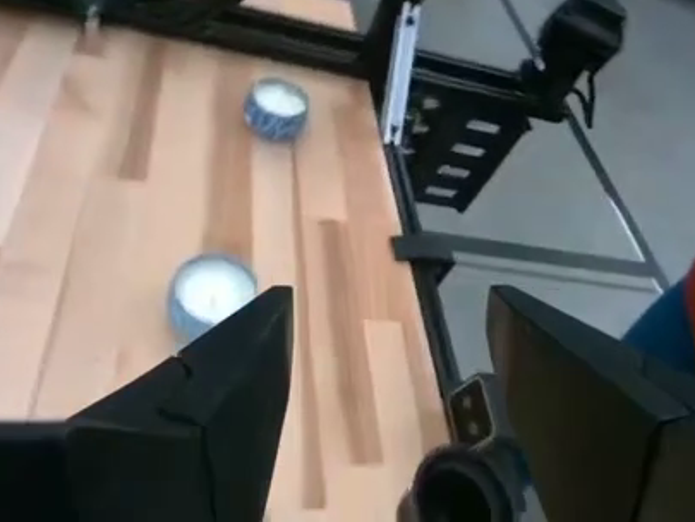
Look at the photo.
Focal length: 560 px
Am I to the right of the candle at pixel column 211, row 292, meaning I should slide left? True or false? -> True
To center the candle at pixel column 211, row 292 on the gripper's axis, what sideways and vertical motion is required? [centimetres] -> Left 10.5 centimetres, then down 13.0 centimetres
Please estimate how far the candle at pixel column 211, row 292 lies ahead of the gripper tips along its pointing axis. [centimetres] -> Around 25.8 centimetres
